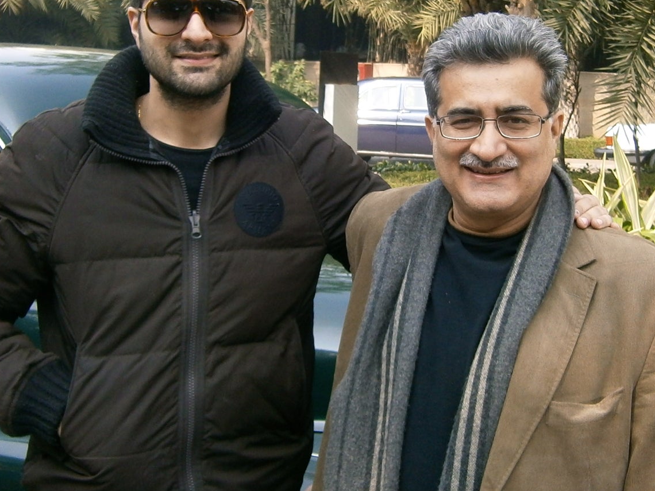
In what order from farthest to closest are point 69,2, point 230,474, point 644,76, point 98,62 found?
point 69,2 > point 644,76 > point 98,62 > point 230,474

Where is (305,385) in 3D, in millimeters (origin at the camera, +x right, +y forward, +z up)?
(-44, 2295, -288)

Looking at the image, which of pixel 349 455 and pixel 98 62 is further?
pixel 98 62

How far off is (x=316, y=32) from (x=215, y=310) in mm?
27677

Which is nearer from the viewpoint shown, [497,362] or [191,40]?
[497,362]

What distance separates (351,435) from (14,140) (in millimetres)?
903

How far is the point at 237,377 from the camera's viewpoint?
2.15m

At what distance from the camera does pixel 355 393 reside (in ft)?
6.55

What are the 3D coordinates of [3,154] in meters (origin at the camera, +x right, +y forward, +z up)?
(-0.65, 2.25, 0.18)

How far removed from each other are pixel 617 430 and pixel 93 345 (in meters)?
0.98

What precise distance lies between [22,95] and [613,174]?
890 centimetres

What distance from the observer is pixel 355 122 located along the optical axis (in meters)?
17.4

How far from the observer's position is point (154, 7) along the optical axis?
2.19m

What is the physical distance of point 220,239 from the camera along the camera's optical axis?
2167 millimetres

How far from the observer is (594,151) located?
1697cm

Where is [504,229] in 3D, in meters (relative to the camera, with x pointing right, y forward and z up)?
(0.31, 1.96, 0.03)

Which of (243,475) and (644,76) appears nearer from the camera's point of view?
(243,475)

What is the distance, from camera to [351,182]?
243 centimetres

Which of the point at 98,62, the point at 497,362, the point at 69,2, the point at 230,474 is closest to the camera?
the point at 497,362

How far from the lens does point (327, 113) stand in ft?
54.4

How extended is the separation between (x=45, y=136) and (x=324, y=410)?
3.37 feet

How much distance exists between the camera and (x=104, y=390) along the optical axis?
210 centimetres

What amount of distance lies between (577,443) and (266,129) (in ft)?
3.14
